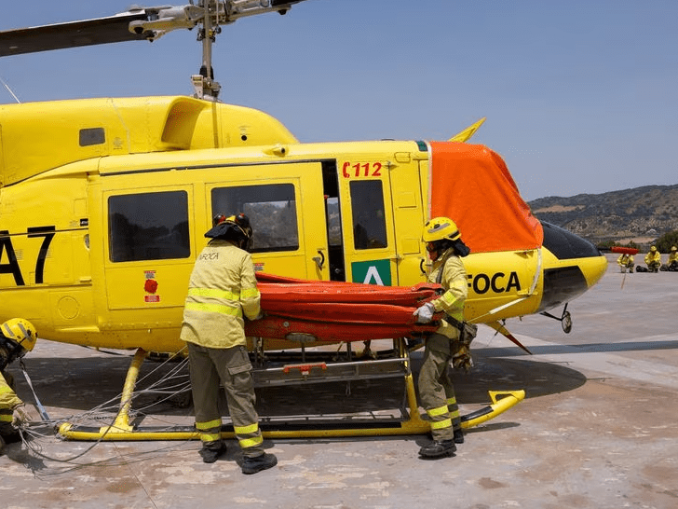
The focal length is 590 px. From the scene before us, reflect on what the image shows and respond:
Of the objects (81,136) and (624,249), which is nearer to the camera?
(81,136)

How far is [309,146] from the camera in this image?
6.08 m

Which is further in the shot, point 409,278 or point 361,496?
point 409,278

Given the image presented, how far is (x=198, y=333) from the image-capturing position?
15.5ft

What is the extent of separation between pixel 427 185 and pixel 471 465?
2777 millimetres

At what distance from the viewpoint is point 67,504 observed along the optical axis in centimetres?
401

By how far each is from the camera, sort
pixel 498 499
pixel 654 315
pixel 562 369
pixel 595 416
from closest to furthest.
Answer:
1. pixel 498 499
2. pixel 595 416
3. pixel 562 369
4. pixel 654 315

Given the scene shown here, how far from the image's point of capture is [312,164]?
5893mm

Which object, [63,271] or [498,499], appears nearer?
[498,499]

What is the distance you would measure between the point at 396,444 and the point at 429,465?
54cm

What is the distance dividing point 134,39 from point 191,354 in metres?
3.36

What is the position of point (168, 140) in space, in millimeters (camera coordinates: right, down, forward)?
(-1799, -1200, 6237)

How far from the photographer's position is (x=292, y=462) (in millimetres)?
4723

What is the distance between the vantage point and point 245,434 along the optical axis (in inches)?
184

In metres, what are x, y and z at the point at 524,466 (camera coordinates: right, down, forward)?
(1.42, 1.62, 4.51)

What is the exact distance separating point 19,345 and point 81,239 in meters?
1.22

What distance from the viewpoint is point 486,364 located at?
8.23 meters

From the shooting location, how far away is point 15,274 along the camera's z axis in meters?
5.92

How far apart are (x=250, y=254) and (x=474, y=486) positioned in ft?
8.72

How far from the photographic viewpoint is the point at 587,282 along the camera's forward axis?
6626 mm

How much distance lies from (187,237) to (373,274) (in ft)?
6.09

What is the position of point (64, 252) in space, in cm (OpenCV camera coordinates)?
(-272, -2, 585)

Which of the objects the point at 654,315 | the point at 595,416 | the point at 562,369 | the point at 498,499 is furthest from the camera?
the point at 654,315
